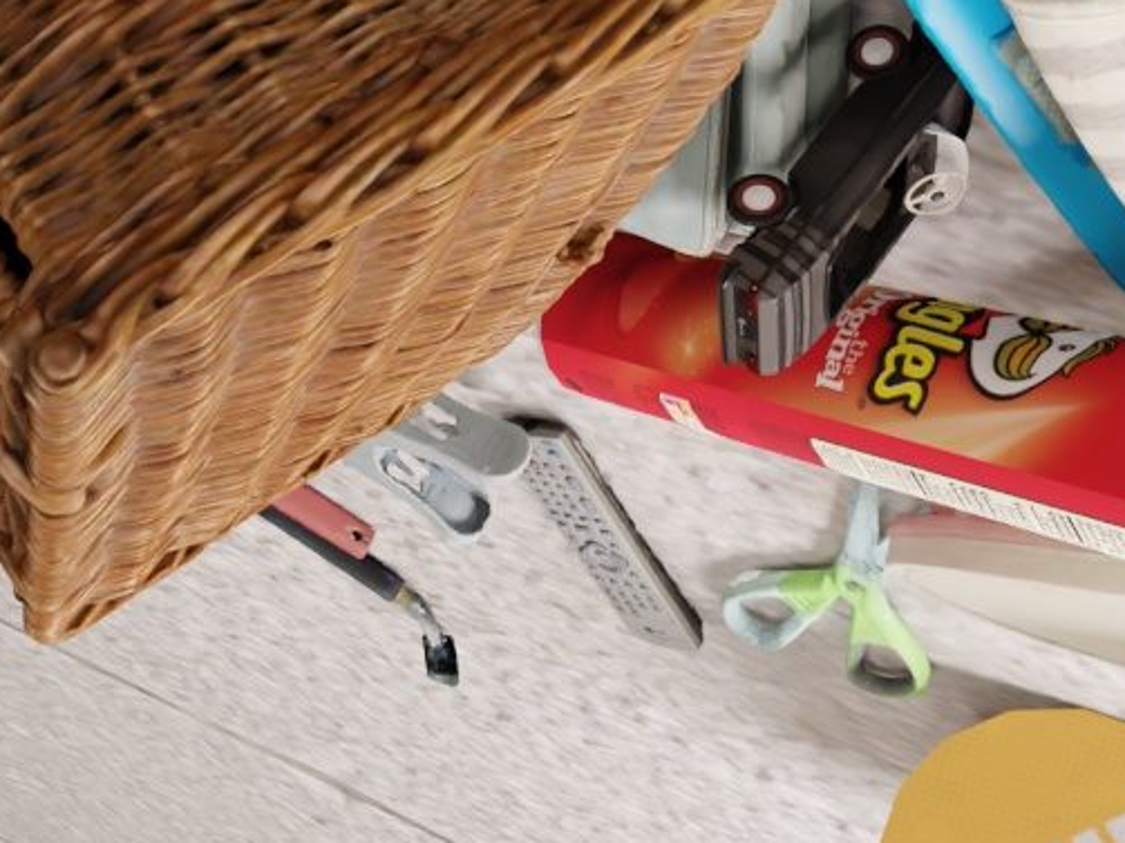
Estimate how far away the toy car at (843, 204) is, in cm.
47.0
